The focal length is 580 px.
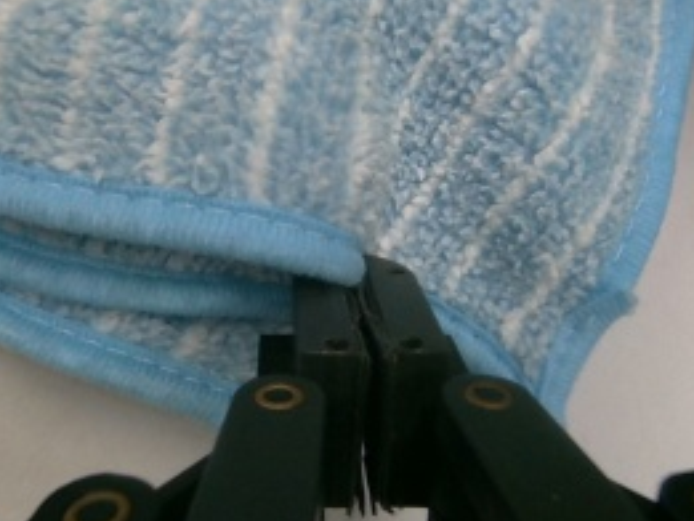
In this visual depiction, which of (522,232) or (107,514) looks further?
(522,232)

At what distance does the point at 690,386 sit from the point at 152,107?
145mm

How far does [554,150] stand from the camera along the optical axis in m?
0.135

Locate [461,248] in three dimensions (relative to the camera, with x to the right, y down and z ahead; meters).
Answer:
(0.022, -0.002, 0.115)

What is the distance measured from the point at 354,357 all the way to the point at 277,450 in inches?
0.78

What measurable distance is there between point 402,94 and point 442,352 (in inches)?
2.70

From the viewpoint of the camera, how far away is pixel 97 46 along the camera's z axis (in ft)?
0.304

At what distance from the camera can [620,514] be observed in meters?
0.054

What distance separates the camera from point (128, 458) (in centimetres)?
9.4

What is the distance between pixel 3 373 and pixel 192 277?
1.43 inches

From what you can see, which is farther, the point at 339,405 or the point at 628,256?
the point at 628,256

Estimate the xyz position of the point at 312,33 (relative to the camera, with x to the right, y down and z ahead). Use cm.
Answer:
(-0.8, -4.9, 12.6)

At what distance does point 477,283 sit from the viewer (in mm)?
115

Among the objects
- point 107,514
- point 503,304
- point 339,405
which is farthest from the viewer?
point 503,304

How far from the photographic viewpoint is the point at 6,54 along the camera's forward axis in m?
0.088

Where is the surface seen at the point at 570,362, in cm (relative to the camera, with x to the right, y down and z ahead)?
(4.3, 2.0, 11.6)

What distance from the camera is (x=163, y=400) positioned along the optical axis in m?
0.093

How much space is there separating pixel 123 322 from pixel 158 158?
0.094 feet

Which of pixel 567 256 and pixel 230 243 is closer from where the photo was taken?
pixel 230 243

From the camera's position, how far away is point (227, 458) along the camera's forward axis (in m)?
0.059

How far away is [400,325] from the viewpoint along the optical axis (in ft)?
0.272

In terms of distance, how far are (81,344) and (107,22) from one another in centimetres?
5.6

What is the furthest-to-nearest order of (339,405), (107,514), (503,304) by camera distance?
(503,304), (339,405), (107,514)
